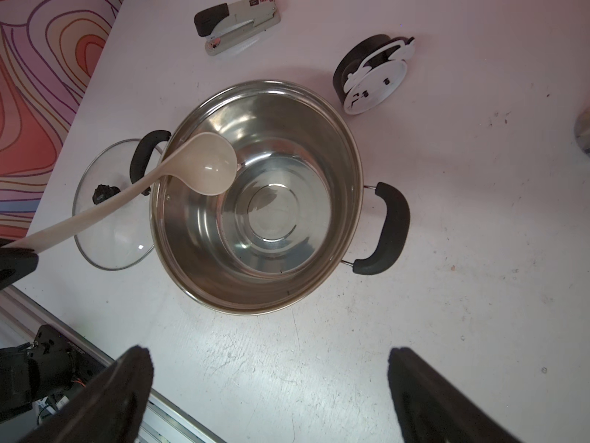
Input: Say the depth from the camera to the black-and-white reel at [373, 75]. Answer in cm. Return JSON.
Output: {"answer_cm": 32.5}
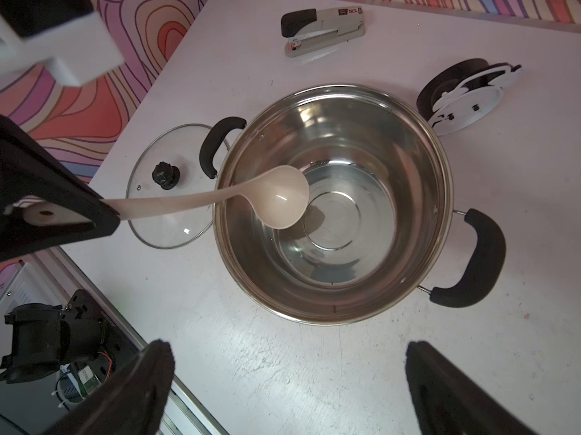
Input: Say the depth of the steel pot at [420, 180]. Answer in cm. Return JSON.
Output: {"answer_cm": 27.9}
